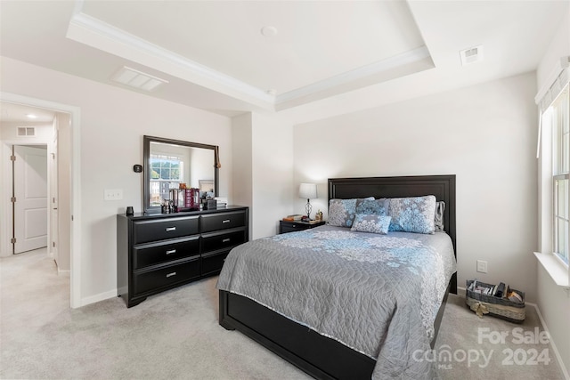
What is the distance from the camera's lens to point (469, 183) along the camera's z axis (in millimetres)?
2863

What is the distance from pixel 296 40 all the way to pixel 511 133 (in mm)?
2417

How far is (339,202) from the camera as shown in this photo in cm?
345

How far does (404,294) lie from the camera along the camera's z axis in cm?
133

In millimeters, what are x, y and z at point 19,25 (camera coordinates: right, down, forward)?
(-1930, -1196, 1832)

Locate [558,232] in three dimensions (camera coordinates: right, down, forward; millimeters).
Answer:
(2351, 367, 2166)

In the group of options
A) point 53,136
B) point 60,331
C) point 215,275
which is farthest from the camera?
point 53,136

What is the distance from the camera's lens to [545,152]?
2283 mm

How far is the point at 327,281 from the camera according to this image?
1.53 m

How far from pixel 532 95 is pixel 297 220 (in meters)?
3.07

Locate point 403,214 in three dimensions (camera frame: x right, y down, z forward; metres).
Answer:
(1.35, 0.27, 2.88)

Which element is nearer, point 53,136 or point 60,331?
point 60,331

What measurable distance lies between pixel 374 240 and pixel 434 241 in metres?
0.58

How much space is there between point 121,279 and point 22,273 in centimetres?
204

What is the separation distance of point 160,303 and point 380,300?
7.85 ft

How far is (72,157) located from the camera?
2.64 metres

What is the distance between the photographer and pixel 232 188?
4.17 meters

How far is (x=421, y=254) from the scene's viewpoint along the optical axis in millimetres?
1953

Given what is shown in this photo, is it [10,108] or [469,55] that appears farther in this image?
[10,108]

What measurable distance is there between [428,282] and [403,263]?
193 millimetres

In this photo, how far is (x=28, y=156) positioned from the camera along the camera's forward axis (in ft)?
15.6

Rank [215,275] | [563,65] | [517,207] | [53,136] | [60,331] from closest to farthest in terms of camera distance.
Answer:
[563,65], [60,331], [517,207], [215,275], [53,136]

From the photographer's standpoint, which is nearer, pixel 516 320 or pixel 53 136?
pixel 516 320
